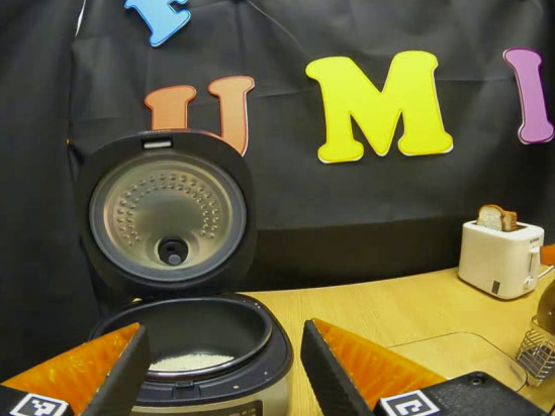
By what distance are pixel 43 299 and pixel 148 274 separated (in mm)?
639

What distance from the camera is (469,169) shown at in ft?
2.238

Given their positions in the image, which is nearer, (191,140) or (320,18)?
(191,140)

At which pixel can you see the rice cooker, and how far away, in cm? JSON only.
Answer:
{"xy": [205, 392], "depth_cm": 20.7}

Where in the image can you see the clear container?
(456, 351)

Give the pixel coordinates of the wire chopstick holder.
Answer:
[542,349]

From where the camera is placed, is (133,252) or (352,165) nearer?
(133,252)

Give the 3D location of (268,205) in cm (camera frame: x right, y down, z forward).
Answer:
(-2.2, -0.7, 79.5)

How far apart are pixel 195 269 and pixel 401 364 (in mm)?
334

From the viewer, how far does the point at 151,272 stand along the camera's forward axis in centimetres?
38.4

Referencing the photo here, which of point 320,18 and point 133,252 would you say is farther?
point 320,18

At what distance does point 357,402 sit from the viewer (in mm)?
81

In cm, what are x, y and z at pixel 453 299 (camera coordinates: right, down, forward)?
(38.9, 22.6, 59.9)

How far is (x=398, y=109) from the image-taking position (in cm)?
70.2

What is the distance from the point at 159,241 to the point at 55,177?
66.5 centimetres

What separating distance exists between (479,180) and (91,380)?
2.741 ft

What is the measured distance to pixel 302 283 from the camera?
32.12 inches

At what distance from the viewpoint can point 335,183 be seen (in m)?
0.767

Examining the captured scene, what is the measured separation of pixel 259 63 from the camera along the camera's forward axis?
77.0cm

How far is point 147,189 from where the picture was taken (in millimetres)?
351

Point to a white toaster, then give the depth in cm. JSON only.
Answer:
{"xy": [499, 257], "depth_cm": 54.1}
